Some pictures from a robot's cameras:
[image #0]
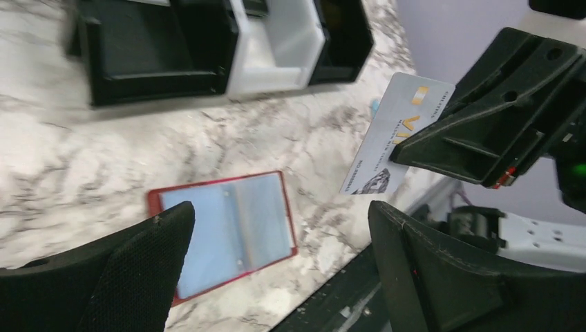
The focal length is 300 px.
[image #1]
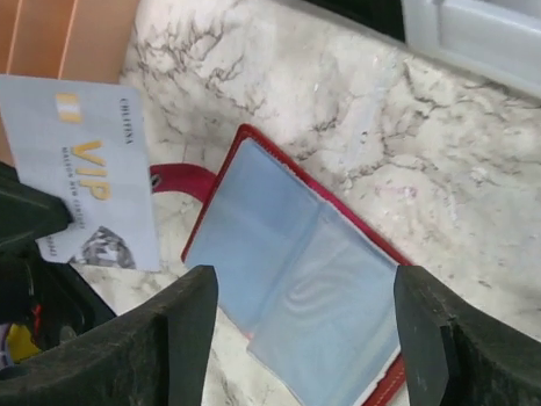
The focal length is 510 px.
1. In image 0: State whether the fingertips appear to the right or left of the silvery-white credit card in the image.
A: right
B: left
B
